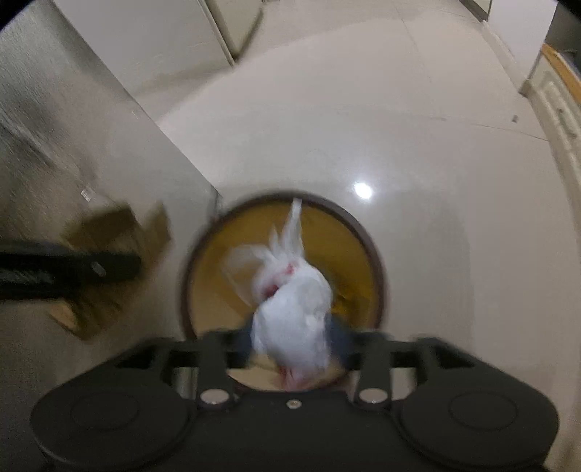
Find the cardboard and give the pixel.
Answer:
[109,232]

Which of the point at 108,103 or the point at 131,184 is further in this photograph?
the point at 131,184

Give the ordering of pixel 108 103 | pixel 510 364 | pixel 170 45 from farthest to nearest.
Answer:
pixel 170 45
pixel 510 364
pixel 108 103

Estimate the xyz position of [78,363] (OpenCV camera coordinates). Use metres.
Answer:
(-0.268, 0.137, 0.227)

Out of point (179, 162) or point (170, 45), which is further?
point (170, 45)

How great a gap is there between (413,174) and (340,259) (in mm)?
326

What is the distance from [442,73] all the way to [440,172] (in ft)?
1.408

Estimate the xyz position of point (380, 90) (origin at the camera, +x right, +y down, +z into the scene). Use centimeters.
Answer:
(24.4, -47.5, 66.9)

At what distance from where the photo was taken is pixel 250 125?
71.0cm

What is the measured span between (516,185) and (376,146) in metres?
0.403

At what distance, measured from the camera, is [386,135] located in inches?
24.56

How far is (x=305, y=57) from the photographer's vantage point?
2.511 ft

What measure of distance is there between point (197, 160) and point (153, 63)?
21.68 inches

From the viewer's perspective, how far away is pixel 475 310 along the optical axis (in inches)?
18.79

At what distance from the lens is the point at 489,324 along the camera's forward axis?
0.463 meters

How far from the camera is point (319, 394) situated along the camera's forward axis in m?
0.058

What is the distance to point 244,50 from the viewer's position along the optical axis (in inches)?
33.34

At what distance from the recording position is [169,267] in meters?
0.471
